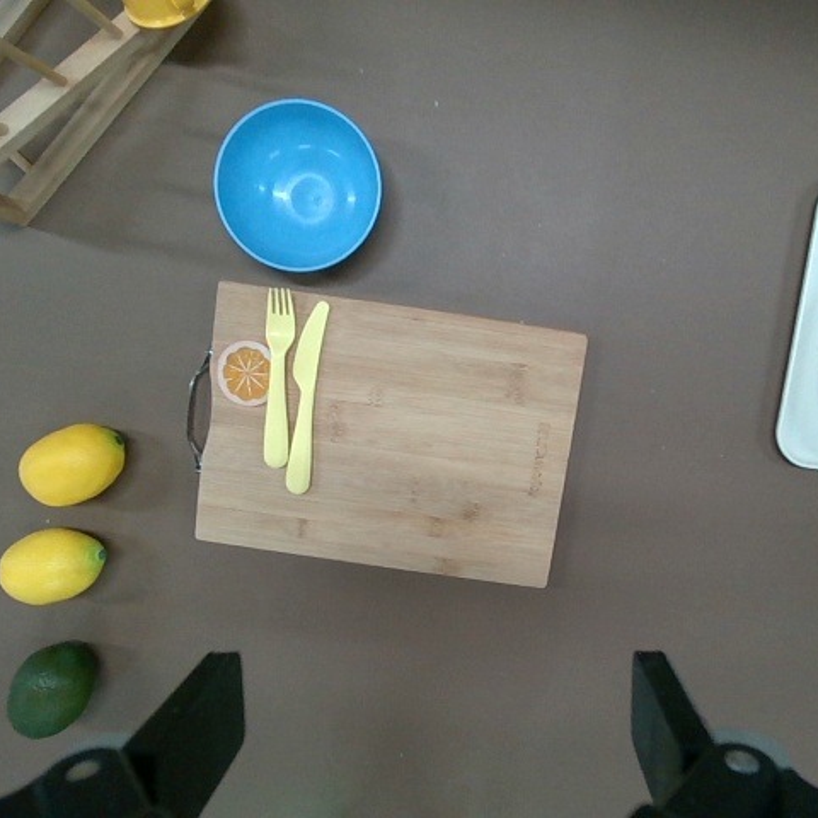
The cutting board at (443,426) is how far from the camera?
Answer: 59.5 centimetres or so.
In the wrist-mounted camera's picture, how far above or below the tool's aim does the cutting board appear?
Answer: Jog 1.5 centimetres up.
